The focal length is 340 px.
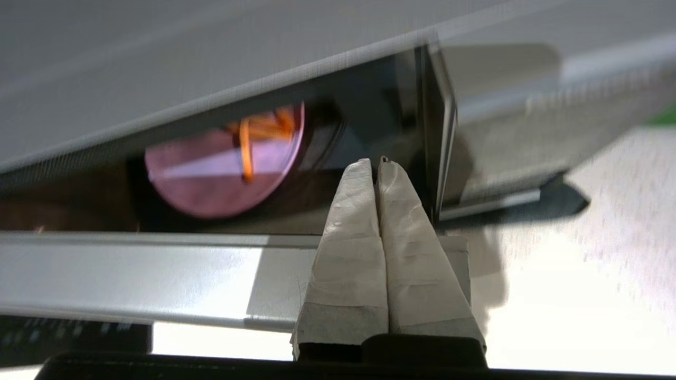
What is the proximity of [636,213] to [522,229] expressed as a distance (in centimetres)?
10.1

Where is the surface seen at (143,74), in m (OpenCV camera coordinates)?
(-0.081, -0.049, 0.140)

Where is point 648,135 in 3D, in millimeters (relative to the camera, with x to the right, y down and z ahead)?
(302, -54, 324)

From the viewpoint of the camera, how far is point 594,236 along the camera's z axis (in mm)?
322

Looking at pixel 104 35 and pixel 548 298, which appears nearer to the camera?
pixel 104 35

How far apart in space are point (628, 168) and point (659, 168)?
25 mm

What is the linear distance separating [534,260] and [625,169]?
124 millimetres

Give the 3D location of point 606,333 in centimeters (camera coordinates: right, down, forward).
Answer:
(24.7, 13.2, 30.6)

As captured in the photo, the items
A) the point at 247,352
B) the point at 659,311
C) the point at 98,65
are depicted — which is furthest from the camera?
the point at 247,352

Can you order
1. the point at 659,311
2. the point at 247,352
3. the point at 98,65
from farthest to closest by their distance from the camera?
the point at 247,352 → the point at 659,311 → the point at 98,65

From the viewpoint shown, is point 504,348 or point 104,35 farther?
point 504,348

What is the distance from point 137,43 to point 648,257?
426 mm

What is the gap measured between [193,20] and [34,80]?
90 mm

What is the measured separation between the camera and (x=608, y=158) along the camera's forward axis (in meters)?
0.33

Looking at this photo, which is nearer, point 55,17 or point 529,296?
point 55,17

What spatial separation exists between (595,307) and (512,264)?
0.08 m

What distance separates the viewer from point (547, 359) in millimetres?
315

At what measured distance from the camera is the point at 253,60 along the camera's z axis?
0.13 m

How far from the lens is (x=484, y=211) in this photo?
0.35 meters

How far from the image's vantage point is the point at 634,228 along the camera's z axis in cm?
31.4

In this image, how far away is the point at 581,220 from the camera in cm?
32.7

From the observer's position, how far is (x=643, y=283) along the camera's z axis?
305mm

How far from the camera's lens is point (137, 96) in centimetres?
13.9
